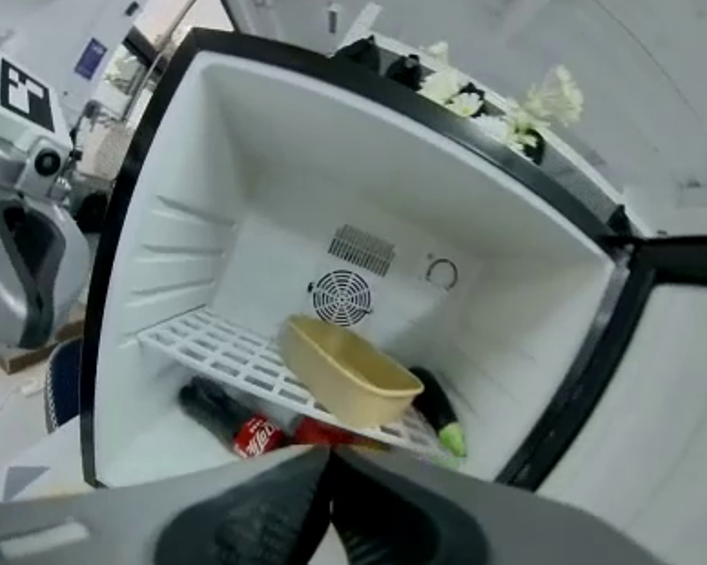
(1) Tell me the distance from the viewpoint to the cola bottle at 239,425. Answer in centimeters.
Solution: 31.8
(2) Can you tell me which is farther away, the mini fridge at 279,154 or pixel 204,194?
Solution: mini fridge at 279,154
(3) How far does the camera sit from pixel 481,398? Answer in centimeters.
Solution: 27.8
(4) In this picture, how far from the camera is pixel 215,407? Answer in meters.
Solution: 0.334
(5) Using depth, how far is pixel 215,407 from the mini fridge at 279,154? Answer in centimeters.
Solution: 34.7
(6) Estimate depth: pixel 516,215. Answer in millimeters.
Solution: 216
